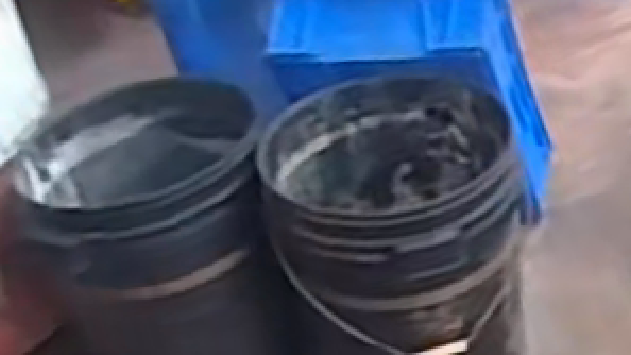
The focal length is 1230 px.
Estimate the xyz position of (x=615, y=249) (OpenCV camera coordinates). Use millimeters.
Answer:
(500, 122, 2014)

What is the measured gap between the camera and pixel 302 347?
184.9 centimetres

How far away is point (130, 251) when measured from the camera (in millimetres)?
1789

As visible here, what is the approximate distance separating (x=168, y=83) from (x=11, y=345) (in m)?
0.484

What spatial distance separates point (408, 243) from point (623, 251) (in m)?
0.551

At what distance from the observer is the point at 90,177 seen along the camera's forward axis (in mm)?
2077

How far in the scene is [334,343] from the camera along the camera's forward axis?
1.819 meters

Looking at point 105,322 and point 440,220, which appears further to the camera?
point 105,322

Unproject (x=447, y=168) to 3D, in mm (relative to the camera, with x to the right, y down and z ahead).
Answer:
(203, -13, 1889)

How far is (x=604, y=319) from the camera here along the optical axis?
1.908 m

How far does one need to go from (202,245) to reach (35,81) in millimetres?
467

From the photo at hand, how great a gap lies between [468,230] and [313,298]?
0.770ft

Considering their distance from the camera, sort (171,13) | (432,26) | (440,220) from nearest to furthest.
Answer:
(440,220) < (432,26) < (171,13)

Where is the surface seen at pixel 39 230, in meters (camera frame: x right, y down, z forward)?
(-0.398, 0.076, 1.865)

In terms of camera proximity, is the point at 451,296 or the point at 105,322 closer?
the point at 451,296

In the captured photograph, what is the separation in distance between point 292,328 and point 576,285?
473 millimetres

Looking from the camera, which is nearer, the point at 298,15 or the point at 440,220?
the point at 440,220

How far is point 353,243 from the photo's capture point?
1.634 m

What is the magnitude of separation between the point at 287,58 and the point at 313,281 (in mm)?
349

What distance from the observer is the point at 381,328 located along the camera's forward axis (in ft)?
5.551

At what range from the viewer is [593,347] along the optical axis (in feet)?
6.163

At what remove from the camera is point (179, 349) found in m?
1.908

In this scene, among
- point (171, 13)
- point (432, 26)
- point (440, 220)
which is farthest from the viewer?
point (171, 13)
